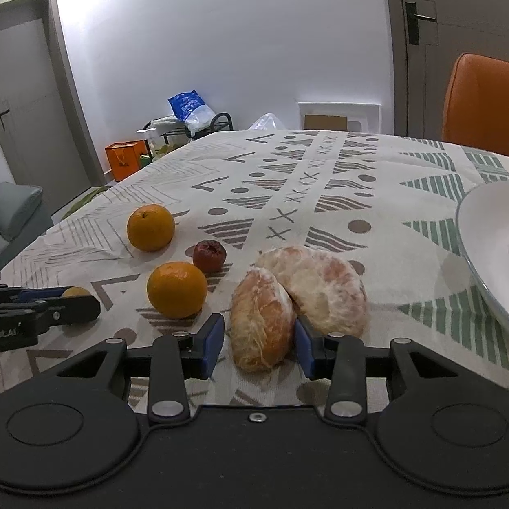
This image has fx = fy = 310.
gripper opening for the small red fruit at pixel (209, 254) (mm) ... 24
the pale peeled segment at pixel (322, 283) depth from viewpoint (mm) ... 172
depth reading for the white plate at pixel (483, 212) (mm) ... 184
